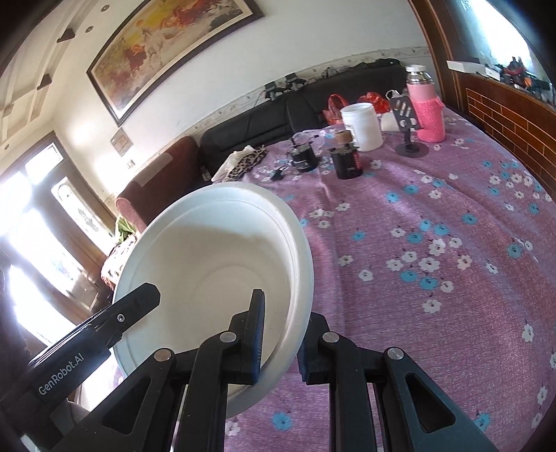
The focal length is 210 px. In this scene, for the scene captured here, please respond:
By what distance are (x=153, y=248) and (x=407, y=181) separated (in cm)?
39.3

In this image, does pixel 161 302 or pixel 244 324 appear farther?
pixel 161 302

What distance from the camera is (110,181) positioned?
2.35 m

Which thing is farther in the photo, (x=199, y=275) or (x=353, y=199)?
(x=353, y=199)

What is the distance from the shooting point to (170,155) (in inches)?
60.41

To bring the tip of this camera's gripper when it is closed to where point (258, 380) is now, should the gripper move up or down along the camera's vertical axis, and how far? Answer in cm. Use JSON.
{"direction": "down", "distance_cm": 1.8}

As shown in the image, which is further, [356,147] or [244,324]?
[356,147]

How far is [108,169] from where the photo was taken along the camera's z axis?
2.19 m

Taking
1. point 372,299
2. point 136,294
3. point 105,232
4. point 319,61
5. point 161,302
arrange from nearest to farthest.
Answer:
point 136,294, point 161,302, point 372,299, point 319,61, point 105,232

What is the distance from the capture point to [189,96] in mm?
1530

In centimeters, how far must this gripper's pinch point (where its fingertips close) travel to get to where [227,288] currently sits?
5.3

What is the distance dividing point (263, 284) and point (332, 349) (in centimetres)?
8.7

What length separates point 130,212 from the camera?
4.025ft

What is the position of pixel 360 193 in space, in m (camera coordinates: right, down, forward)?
(0.155, -0.084, 0.360)

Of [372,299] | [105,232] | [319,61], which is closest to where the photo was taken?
[372,299]

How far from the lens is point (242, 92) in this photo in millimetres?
1487

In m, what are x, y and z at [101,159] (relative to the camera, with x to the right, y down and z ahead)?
(-2.391, -1.111, 2.073)

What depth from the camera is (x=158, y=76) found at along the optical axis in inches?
52.68

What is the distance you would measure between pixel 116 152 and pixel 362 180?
114.18 inches

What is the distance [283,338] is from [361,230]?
0.27 m

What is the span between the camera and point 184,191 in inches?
64.29

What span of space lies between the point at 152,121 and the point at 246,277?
2368 millimetres

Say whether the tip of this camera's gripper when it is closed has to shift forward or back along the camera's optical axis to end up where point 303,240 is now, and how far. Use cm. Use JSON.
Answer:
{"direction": "back", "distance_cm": 3.1}

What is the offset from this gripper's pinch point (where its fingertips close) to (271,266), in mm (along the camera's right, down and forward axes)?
(-3, -19, 16)

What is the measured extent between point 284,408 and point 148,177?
160.8 centimetres

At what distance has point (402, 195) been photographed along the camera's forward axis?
12.01 inches

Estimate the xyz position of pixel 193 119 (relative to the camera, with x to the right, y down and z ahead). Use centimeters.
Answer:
(-78.2, -115.8, 170.1)
